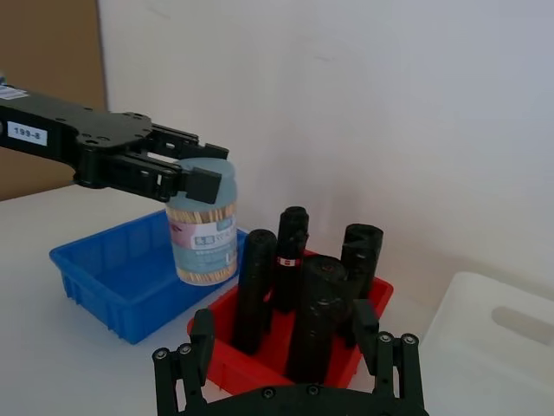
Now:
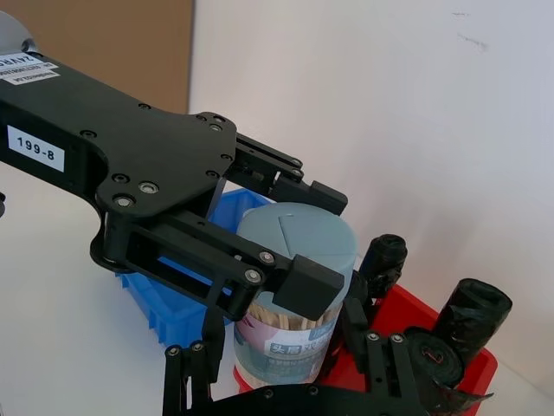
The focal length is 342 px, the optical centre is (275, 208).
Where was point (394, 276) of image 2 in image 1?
[303, 236]
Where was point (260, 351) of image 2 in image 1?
[189, 247]
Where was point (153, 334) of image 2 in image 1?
[112, 333]
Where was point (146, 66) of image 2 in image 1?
hidden
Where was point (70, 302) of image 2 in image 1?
[26, 325]
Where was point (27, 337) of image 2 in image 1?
out of view
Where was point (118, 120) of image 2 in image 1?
[75, 113]
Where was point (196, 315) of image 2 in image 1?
[148, 300]
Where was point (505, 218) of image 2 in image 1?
[380, 183]
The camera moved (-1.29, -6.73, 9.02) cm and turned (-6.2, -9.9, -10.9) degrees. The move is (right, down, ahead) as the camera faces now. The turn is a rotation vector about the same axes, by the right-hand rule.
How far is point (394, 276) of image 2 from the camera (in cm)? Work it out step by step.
In image 1: (303, 236)
Lens distortion: small
Without the rotation = (303, 236) rotated by (6.2, 9.9, 10.9) degrees = (361, 210)
Disparity in y = 210 - 276 = -66 px
Pixels from centre = 210 - 208 = 2 px
Depth = (focal length * move down - pixels from centre * move ahead) / disparity = (342 * (-6.73) - 2 * 9.02) / (-66) = (-2301.66 - 18.04) / (-66) = -2319.7 / (-66) = 35.1 cm
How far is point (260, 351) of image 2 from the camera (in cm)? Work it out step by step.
In image 1: (189, 247)
Lens distortion: small
Without the rotation = (189, 247) rotated by (6.2, 9.9, 10.9) degrees = (248, 198)
Disparity in y = 198 - 351 = -153 px
Pixels from centre = 198 - 208 = -10 px
Depth = (focal length * move down - pixels from centre * move ahead) / disparity = (342 * (-6.73) - (-10) * 9.02) / (-153) = (-2301.66 - (-90.2)) / (-153) = -2211.46 / (-153) = 14.5 cm
